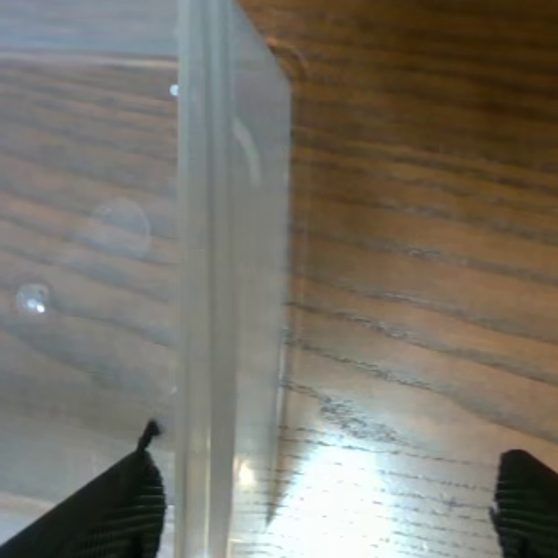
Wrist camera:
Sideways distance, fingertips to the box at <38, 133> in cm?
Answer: left: 9.4 centimeters
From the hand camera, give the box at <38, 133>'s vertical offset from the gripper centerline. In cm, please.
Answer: up: 4.5 centimeters
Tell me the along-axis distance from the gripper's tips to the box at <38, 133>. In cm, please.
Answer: ~11.1 centimeters
